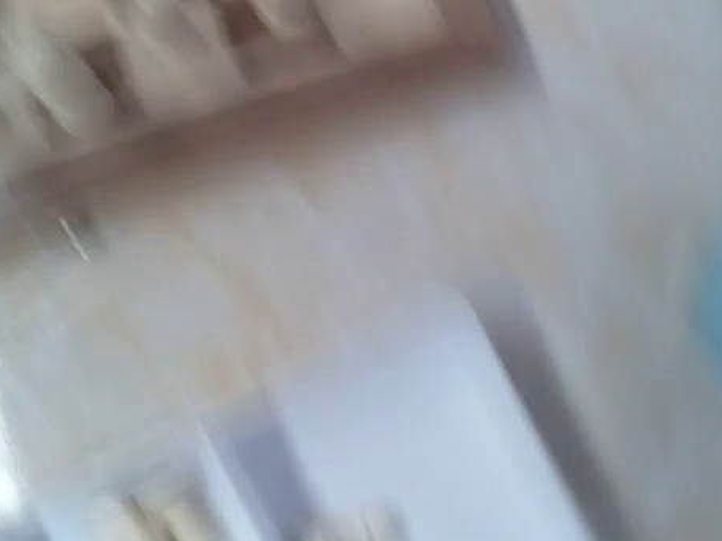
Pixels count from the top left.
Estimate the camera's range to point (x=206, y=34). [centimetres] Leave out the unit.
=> 23.4
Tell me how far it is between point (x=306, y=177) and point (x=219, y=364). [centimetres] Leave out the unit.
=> 6.5
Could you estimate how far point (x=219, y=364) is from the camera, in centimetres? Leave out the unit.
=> 25.1
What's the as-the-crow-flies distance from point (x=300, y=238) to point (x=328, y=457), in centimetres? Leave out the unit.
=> 6.9
